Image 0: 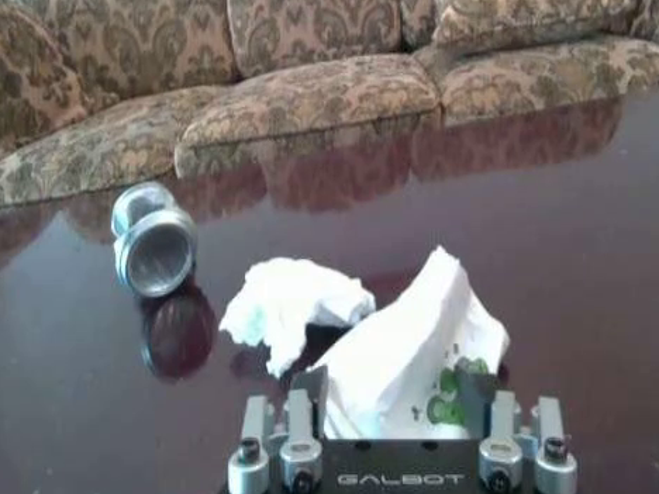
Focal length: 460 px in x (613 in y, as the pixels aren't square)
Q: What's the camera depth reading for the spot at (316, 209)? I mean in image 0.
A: About 45.1 cm
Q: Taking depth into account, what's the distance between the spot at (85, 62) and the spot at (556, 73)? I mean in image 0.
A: About 138.9 cm
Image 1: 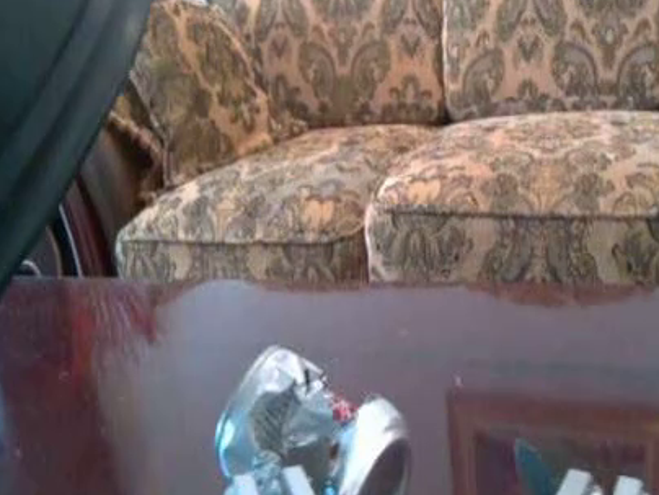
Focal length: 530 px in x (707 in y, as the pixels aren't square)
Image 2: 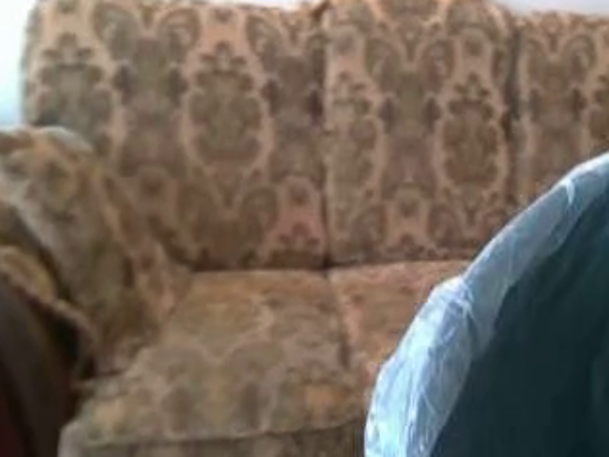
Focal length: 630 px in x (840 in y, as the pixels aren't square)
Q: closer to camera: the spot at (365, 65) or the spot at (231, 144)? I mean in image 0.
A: The spot at (231, 144)
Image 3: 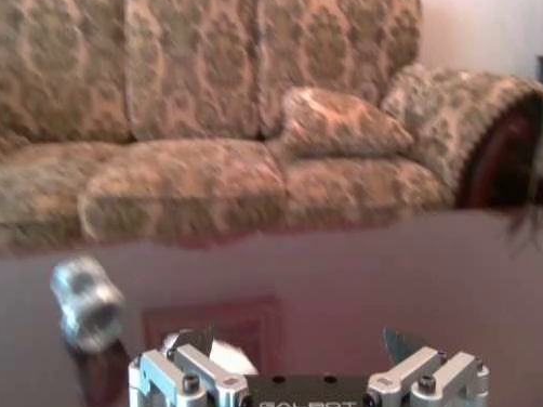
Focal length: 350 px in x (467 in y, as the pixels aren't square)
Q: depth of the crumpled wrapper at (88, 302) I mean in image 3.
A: About 35.4 cm
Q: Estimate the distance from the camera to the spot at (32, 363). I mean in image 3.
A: About 35.8 cm
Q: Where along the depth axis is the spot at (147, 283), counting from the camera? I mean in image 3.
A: About 47.7 cm
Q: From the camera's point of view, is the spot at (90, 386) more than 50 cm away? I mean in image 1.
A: Nope
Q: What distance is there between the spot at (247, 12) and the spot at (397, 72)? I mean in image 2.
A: About 41.4 cm
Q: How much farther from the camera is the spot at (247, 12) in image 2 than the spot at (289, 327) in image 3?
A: 128.8 cm
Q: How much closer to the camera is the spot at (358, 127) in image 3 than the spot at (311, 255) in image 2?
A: 50.4 cm
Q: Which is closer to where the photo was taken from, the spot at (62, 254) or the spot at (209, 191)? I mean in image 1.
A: The spot at (209, 191)
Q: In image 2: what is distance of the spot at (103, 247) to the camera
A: About 125.4 cm
